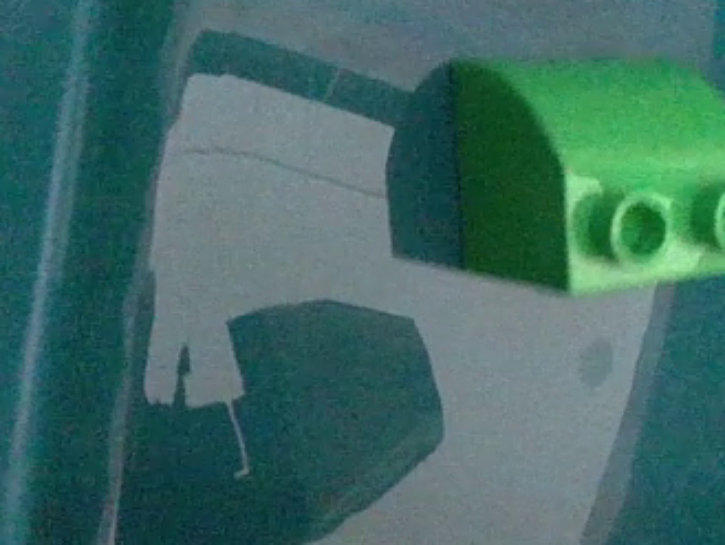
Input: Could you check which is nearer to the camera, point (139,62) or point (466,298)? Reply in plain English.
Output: That's point (139,62).
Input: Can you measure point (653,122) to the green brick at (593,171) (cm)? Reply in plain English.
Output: About 1.7 centimetres apart.
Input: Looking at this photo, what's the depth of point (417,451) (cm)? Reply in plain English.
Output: Roughly 13.4 centimetres.
